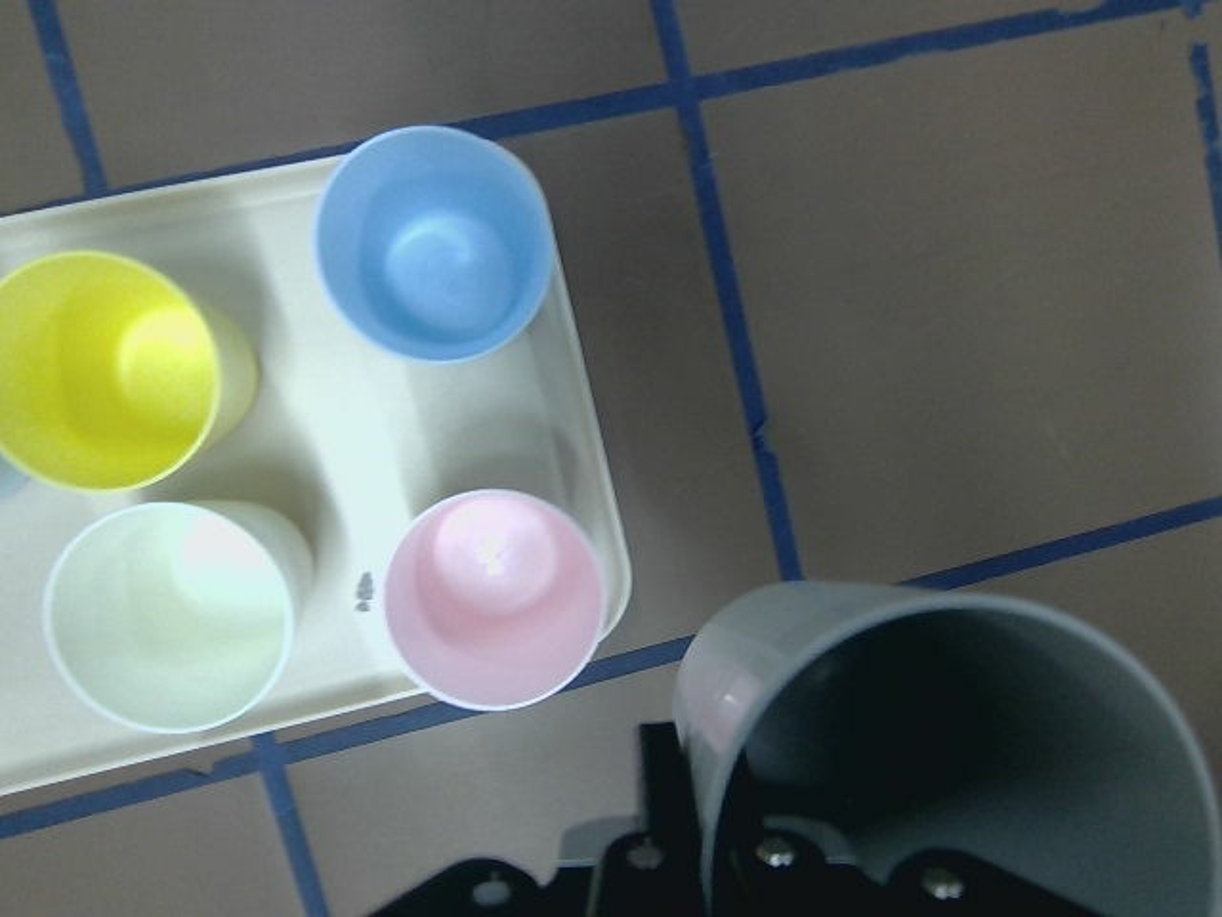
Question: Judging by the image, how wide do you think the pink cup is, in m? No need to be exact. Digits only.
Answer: 0.08

